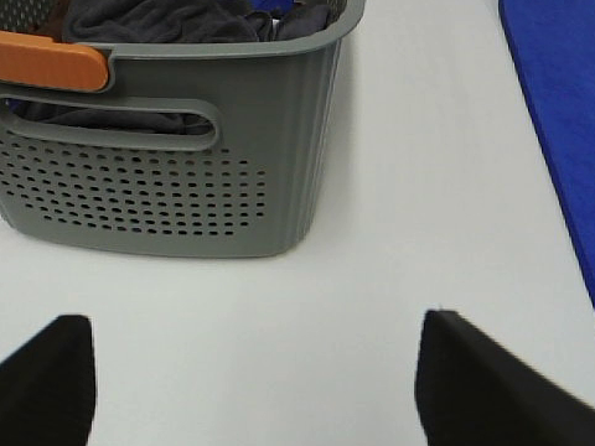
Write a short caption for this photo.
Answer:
Laundry basket on a white table
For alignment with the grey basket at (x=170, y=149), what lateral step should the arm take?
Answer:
left by 1.7 in
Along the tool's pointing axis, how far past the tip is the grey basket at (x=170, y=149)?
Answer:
8.5 in
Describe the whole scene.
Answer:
A grey basket holding dark fabric sits on a white surface, with an orange piece on its handle. A strip of blue runs along the right side. Two dark gripper fingers show at the bottom of the view.
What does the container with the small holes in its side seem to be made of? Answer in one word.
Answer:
Plastic
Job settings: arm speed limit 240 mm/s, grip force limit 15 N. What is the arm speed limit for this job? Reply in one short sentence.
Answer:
The arm speed limit is 240 mm/s.
